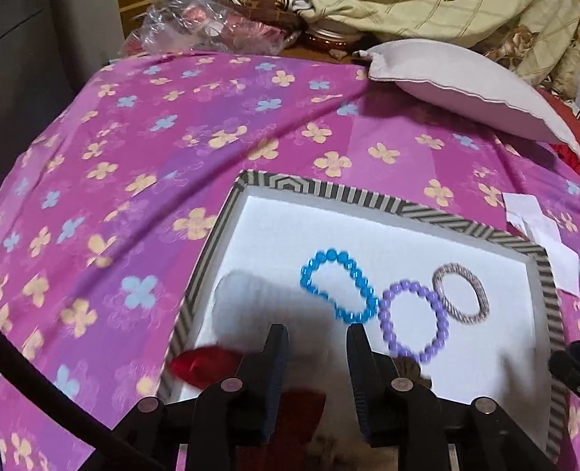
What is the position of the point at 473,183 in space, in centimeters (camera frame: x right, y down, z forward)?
(24.1, -7.6, 31.1)

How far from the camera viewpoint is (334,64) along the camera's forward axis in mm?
457

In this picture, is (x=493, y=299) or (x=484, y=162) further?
(x=484, y=162)

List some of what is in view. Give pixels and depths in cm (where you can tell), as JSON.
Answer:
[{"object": "tray", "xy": [355, 198], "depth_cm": 24.5}, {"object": "blue bead bracelet", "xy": [339, 285]}, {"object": "pink flowered bedspread", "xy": [136, 173], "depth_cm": 30.4}]

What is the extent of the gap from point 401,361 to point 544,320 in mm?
179

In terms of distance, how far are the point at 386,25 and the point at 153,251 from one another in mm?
692

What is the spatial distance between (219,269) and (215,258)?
0.014 meters

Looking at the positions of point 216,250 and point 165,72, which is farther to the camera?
point 165,72

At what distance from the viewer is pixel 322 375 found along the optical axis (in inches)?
7.26

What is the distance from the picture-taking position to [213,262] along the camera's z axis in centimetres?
21.8

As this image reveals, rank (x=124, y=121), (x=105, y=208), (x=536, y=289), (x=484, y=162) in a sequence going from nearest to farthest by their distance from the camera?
(x=536, y=289), (x=105, y=208), (x=484, y=162), (x=124, y=121)

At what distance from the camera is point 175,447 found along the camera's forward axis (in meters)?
0.059

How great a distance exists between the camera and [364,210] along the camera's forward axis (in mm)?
252

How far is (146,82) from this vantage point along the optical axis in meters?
0.434

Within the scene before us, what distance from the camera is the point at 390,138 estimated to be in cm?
34.6

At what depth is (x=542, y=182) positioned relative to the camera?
0.316 m

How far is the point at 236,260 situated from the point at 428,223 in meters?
0.180

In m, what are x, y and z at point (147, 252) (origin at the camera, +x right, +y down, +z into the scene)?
(-0.137, 0.014, 0.241)
